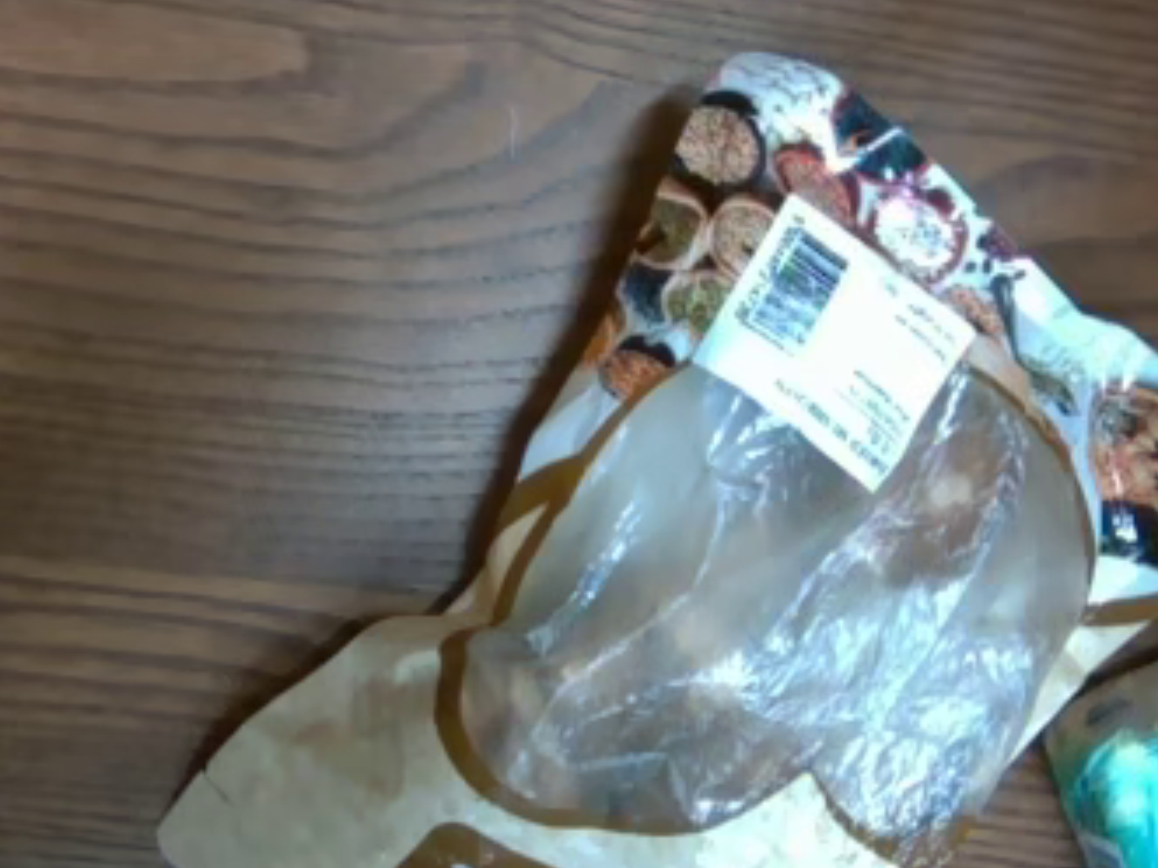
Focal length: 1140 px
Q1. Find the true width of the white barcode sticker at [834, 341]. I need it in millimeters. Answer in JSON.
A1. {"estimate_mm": 46}

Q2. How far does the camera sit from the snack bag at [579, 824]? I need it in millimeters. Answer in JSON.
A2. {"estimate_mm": 224}

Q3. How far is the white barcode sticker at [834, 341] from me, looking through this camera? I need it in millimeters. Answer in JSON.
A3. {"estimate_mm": 221}

